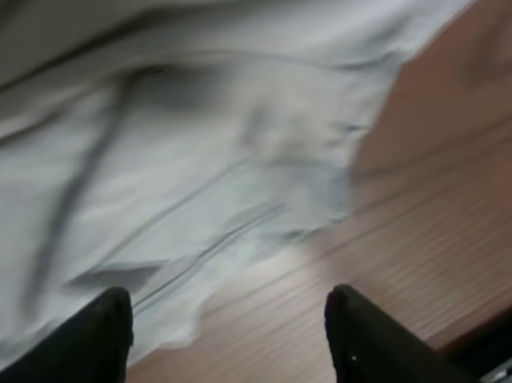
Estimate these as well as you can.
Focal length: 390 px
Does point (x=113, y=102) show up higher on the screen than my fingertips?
yes
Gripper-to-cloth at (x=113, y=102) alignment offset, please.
left: 4.5 centimetres, then up: 2.7 centimetres
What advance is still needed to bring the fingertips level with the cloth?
7.9 centimetres
